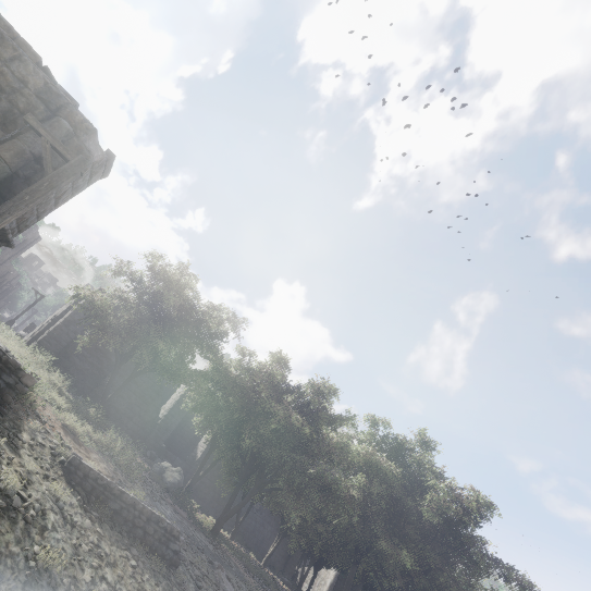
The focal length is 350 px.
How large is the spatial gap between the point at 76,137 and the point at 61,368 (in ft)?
60.8

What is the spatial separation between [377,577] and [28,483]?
23.3 m

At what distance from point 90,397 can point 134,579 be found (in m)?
18.7

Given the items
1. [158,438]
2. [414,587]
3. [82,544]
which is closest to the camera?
[82,544]

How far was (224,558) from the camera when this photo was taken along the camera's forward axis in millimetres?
13591

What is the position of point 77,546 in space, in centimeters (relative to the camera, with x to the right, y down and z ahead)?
(-419, 479, 681)

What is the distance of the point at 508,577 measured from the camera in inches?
810

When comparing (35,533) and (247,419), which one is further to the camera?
(247,419)

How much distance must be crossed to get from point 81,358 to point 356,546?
22.0 m

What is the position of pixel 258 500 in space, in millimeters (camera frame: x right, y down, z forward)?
(-2453, 12983, 22985)

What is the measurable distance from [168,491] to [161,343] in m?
6.39

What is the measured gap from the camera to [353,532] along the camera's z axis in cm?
2405

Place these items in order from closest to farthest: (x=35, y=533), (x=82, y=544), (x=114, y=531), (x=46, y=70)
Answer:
1. (x=35, y=533)
2. (x=82, y=544)
3. (x=114, y=531)
4. (x=46, y=70)

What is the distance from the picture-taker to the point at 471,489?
2258 cm

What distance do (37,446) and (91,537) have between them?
7.91 ft

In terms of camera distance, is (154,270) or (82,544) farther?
(154,270)

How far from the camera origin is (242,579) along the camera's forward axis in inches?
524

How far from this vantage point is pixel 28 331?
35.6 meters

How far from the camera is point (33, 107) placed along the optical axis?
341 inches

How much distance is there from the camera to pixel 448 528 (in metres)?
20.4

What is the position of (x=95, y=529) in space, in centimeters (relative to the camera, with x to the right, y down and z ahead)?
(-436, 504, 770)

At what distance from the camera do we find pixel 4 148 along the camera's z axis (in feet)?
26.3
